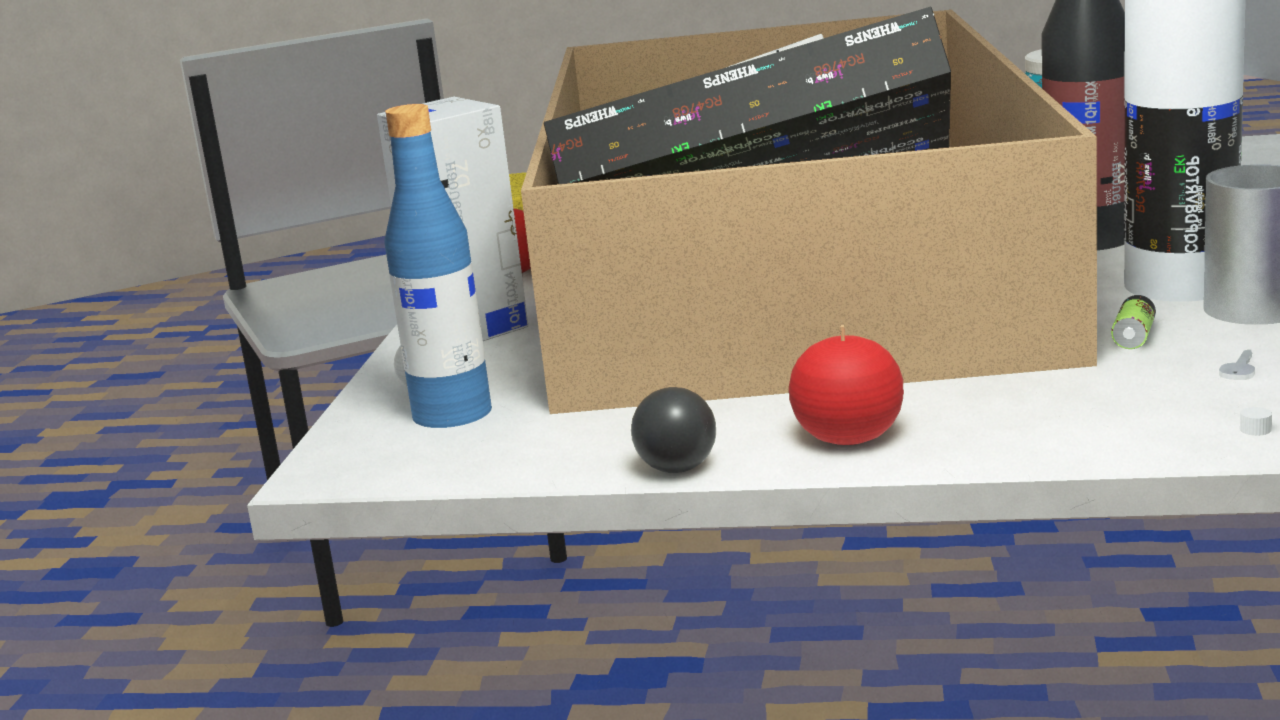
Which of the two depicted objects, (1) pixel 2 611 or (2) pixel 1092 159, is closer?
(2) pixel 1092 159

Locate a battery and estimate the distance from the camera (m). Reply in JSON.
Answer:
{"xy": [1133, 322], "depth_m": 1.206}

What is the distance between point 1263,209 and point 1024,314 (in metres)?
0.200

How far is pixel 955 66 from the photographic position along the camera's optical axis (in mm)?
1658

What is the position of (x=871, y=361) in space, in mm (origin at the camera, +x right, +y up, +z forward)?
(151, -1, 1071)

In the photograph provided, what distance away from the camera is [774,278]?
1.170 metres

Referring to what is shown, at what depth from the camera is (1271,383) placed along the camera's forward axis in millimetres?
1129

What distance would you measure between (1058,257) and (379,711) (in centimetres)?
145.9

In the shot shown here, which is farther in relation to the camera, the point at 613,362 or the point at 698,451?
the point at 613,362

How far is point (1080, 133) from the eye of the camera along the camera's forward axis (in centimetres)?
114.7

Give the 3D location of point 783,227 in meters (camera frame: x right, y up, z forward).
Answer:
(0.101, 0.093, 1.157)

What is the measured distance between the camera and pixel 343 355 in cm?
245.0

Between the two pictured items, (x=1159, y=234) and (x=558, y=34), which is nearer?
(x=1159, y=234)

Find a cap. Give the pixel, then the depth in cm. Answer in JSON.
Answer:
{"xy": [1255, 421], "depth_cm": 104.9}

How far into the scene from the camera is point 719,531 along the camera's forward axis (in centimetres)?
275.5

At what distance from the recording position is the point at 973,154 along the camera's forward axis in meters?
1.137

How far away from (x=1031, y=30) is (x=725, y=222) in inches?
180.60

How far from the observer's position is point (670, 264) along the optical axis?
1.167 meters

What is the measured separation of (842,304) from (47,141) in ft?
11.921
